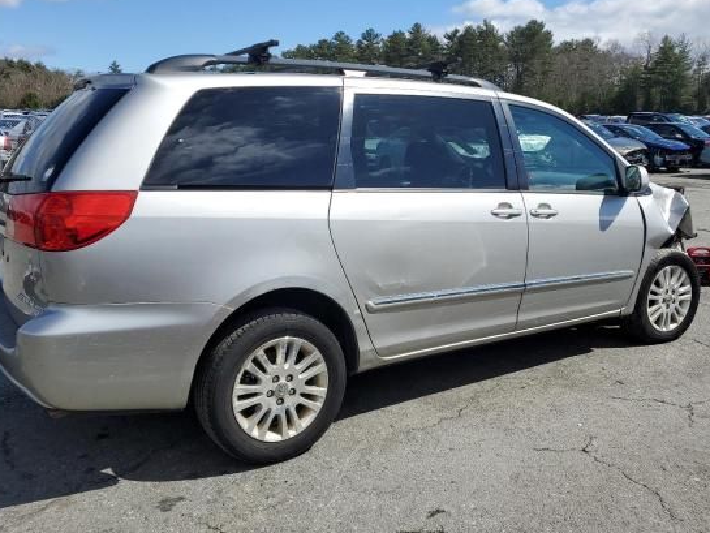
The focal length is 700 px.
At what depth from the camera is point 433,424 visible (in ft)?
12.6

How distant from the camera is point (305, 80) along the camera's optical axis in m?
3.50

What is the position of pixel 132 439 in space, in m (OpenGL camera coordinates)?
(-1.16, -0.90, -3.66)

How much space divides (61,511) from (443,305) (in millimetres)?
2088

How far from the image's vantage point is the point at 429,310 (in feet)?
12.4

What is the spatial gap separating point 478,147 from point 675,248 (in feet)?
6.95

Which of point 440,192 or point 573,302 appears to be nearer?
point 440,192

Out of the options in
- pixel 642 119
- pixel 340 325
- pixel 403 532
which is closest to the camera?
pixel 403 532

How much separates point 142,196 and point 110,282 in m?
0.39

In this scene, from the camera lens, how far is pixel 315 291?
334 cm

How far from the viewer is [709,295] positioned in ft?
22.0

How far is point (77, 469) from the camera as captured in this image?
11.0 ft

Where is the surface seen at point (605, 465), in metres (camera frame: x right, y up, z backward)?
(1.20, -0.96, -3.37)

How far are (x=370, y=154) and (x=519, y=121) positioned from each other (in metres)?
1.18

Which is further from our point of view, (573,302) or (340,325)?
(573,302)

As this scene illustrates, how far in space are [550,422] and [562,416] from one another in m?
0.12

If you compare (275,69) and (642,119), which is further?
(642,119)

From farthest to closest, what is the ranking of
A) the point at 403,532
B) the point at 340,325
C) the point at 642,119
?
1. the point at 642,119
2. the point at 340,325
3. the point at 403,532

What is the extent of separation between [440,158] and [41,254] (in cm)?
210

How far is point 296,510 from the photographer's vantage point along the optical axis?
3006 mm

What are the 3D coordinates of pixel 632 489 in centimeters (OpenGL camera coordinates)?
(125, -100, -316)

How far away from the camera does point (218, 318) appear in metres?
3.10

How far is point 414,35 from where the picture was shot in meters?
74.4
